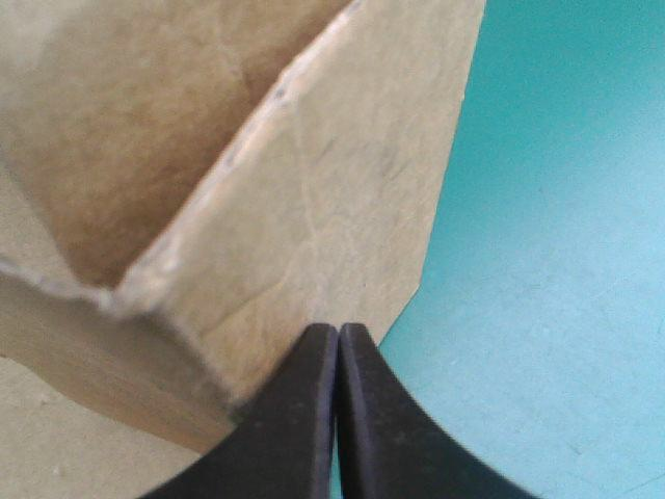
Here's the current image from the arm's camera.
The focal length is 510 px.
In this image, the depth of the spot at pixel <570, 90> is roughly 28.8 centimetres.
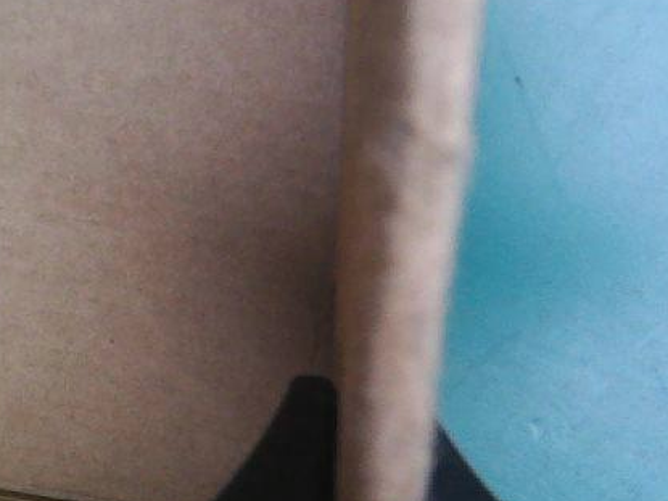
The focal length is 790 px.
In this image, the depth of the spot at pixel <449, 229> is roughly 16.1 centimetres.
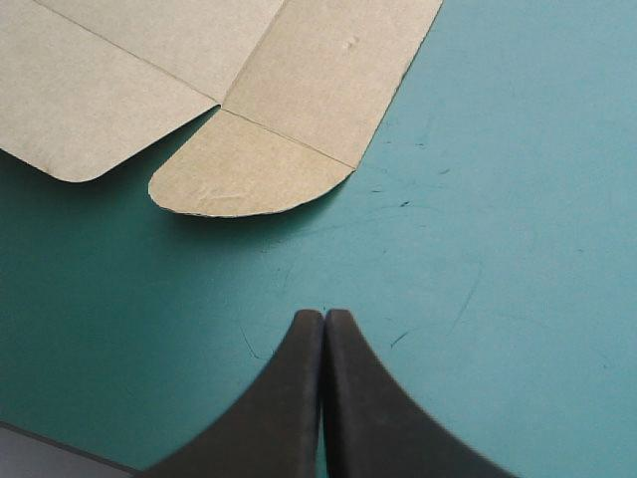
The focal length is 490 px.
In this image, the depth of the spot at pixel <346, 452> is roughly 6.5 centimetres.
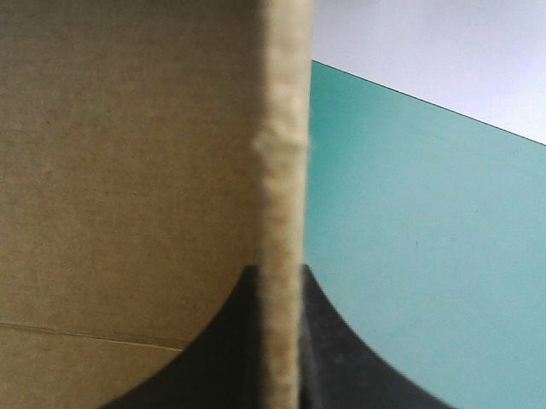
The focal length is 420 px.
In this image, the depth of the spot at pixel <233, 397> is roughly 6.1 centimetres.
